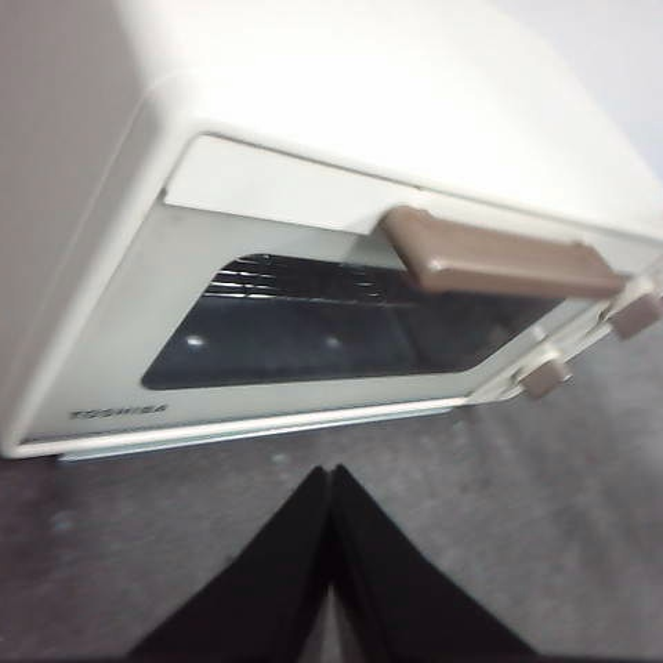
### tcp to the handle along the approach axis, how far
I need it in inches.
3.5

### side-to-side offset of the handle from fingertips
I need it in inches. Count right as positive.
+1.4

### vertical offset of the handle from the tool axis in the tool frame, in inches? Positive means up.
+1.0

